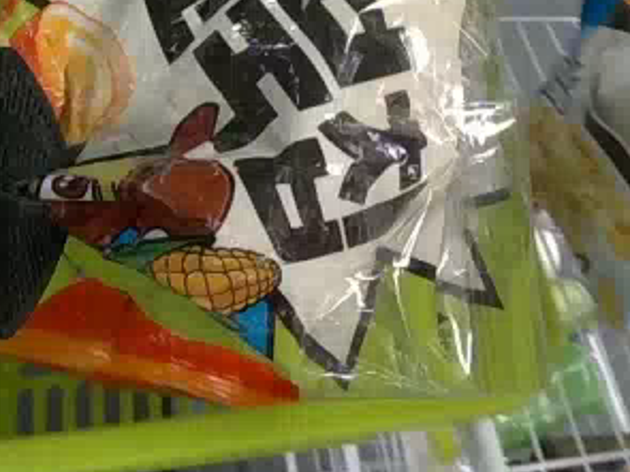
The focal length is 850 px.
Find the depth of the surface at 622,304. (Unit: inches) 18.4 in
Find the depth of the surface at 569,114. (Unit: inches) 19.0 in
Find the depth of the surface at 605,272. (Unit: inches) 18.7 in
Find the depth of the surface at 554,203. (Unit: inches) 20.0 in
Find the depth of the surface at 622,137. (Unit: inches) 17.6 in
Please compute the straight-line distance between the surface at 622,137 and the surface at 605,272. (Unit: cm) 7.9 cm
